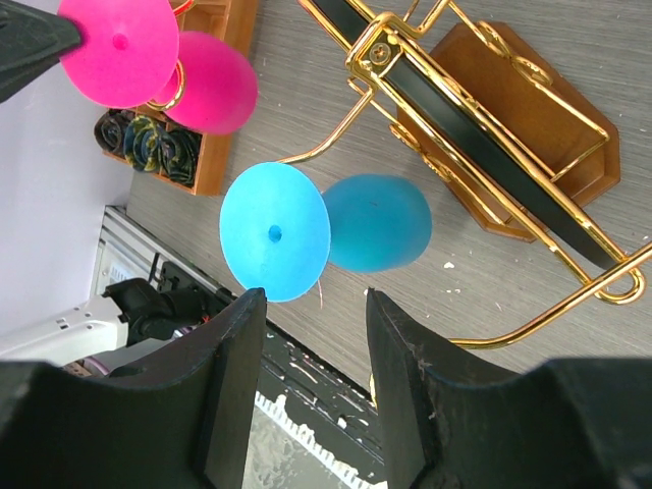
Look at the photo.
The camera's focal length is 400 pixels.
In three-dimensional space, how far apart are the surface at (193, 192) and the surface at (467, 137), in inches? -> about 19.4in
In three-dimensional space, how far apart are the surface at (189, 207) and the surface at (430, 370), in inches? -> about 25.2in
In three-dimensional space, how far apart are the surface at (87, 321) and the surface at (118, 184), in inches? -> about 15.3in
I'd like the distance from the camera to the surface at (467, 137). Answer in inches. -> about 6.0in
